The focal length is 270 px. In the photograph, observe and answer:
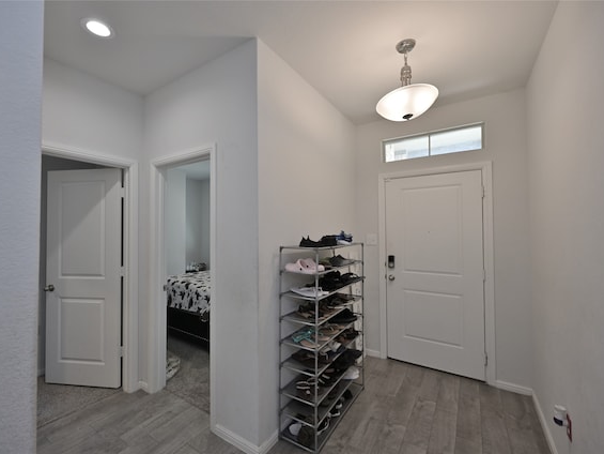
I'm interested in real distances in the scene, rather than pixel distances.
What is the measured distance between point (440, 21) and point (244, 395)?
2.62 m

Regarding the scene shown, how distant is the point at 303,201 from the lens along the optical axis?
2.17 meters

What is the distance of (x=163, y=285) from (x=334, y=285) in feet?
4.97

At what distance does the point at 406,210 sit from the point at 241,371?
2.18 meters

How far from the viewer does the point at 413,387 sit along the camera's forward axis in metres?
2.43

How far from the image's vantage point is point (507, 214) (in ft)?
8.00

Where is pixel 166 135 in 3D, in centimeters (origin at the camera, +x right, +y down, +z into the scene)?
(-115, -77, 222)

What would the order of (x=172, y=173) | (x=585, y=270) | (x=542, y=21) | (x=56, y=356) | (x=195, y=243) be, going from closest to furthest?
(x=585, y=270)
(x=542, y=21)
(x=56, y=356)
(x=172, y=173)
(x=195, y=243)

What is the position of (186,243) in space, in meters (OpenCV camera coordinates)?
(-2.45, 0.35, 5.55)

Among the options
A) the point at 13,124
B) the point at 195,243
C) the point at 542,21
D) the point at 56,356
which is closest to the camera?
the point at 13,124

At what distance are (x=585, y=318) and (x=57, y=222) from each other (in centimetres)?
371

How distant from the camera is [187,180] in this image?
226 inches

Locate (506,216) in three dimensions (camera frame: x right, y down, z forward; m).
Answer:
(1.81, -0.09, 2.44)

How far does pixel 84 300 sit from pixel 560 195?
3.60m

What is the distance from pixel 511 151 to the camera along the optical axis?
243 centimetres

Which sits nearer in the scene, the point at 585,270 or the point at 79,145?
the point at 585,270

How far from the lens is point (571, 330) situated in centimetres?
142

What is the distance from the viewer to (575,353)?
1.37m

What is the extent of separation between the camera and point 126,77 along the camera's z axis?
83.1 inches

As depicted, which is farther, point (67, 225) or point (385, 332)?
point (385, 332)

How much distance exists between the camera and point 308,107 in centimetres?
228

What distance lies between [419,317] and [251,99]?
8.43ft

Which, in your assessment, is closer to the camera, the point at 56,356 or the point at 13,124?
the point at 13,124
